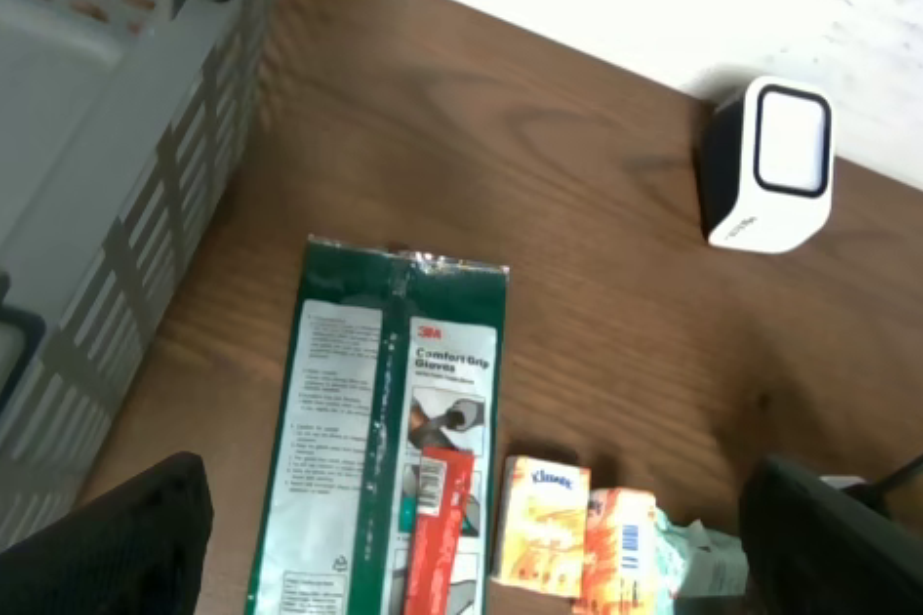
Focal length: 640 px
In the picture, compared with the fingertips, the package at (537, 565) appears lower.
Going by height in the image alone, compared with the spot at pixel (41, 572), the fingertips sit higher.
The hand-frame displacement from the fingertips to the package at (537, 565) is 39 millimeters to the right, 250 millimeters down and 185 millimeters forward.
